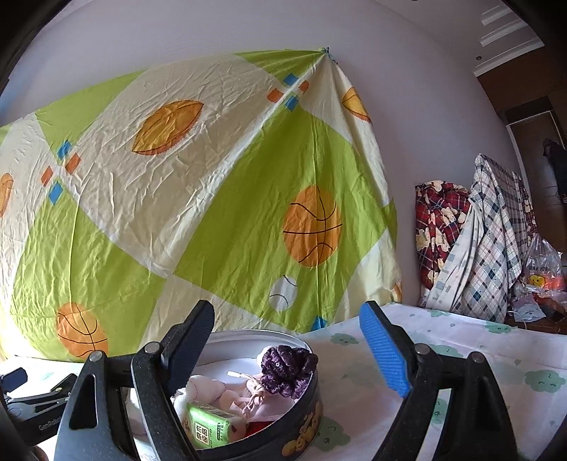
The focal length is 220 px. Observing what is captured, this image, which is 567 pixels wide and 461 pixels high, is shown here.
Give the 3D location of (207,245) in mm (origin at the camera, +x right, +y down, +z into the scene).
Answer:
(-142, 3, 380)

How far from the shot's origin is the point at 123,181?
0.31m

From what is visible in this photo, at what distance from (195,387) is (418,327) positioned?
1.239ft

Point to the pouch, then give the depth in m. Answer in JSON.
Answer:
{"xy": [255, 394], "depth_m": 0.175}

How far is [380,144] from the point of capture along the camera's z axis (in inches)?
20.87

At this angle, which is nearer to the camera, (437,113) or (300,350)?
(300,350)

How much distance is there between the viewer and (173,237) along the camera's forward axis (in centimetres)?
34.7

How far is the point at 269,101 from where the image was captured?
0.42m

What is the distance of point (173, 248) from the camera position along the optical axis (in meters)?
0.35

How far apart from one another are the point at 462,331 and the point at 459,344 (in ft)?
0.15

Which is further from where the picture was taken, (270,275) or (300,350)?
(270,275)

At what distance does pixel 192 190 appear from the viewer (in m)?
0.36

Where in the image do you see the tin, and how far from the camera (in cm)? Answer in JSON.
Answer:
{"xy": [301, 426], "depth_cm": 14.4}

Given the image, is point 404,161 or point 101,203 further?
point 404,161

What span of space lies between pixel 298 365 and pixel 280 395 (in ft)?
0.17

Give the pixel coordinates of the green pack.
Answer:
(209, 426)

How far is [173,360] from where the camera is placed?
66 mm

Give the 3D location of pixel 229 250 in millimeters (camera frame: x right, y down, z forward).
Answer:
(-106, 12, 402)

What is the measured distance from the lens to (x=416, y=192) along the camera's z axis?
578 mm

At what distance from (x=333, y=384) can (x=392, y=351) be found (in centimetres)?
22.8

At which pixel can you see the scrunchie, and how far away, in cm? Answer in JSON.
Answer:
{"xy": [287, 369], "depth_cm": 18.6}
